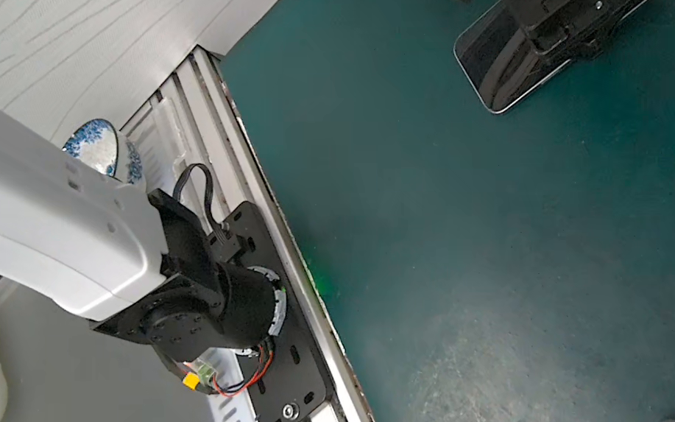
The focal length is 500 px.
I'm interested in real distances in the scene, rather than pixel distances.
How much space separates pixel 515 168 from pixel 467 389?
15.3 cm

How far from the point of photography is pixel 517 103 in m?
0.364

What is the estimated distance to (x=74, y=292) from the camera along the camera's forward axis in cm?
29.9

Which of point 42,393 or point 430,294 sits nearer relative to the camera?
point 430,294

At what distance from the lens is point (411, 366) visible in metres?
0.361

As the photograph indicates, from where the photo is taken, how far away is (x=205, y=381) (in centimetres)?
44.6

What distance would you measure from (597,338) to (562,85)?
6.78 inches

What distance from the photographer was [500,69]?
0.373 meters

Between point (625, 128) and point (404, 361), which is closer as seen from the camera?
point (625, 128)

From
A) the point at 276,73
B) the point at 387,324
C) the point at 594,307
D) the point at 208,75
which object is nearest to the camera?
the point at 594,307

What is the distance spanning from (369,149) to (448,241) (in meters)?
0.114

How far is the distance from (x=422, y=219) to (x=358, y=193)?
0.068 meters

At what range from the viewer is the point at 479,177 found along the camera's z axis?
0.366m

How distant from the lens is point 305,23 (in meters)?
0.531

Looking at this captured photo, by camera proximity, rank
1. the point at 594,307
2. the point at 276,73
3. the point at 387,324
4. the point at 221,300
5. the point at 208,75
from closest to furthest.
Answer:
the point at 594,307, the point at 221,300, the point at 387,324, the point at 276,73, the point at 208,75

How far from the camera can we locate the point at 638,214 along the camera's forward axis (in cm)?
29.2

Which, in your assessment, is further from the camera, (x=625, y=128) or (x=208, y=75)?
(x=208, y=75)

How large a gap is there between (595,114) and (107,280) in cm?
32.2

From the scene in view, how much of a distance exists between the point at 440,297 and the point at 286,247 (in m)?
0.161

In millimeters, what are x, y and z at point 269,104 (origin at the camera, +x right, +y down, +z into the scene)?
(-64, -102, 530)

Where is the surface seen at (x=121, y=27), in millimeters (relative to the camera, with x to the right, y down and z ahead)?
(-223, -183, 583)

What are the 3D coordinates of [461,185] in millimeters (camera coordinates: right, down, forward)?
(98, -18, 375)

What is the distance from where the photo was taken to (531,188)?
0.340 metres
